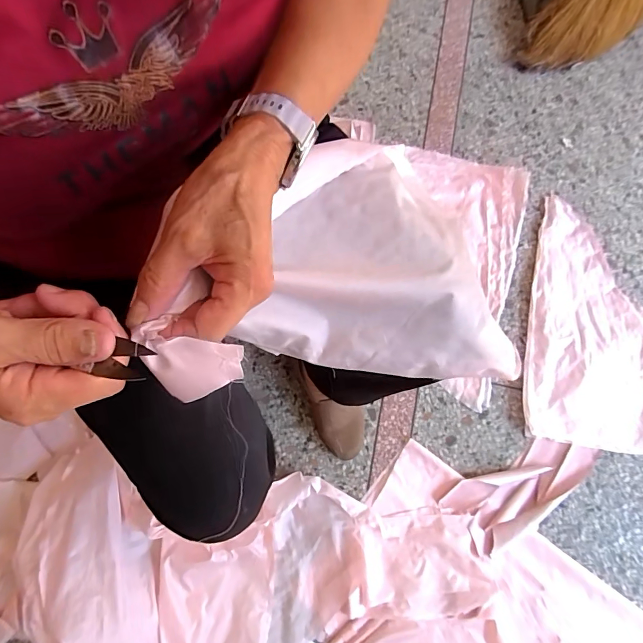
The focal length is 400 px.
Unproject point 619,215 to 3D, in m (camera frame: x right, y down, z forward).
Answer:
(0.664, -0.234, 0.981)

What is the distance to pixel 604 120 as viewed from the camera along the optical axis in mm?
1029

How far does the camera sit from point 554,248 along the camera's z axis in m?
0.93

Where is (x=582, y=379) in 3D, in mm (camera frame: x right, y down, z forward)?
(518, 120, 848)

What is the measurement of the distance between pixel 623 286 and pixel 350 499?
0.74 m

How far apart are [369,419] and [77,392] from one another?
65.2cm

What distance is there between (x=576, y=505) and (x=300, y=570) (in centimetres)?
53.9

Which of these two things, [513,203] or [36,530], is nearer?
[36,530]

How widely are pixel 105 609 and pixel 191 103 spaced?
69.6cm

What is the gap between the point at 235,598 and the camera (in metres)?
0.67

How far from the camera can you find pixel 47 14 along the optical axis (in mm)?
200

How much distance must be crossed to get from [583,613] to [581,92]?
3.643 ft

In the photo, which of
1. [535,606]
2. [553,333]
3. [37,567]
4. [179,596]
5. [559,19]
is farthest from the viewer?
[559,19]

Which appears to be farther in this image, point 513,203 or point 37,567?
point 513,203

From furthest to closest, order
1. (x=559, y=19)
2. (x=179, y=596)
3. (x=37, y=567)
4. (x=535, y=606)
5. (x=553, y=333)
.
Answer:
1. (x=559, y=19)
2. (x=553, y=333)
3. (x=535, y=606)
4. (x=179, y=596)
5. (x=37, y=567)

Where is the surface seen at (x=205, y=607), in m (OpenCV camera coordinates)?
(-0.201, 0.494, 0.648)

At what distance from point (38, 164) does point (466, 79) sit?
1.06m

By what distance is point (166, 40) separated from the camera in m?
0.23

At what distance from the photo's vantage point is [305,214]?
379 mm

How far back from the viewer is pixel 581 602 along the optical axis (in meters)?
0.73

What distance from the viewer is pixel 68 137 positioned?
227mm

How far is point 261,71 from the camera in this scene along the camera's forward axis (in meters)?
0.27

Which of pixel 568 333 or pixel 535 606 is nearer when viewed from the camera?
pixel 535 606
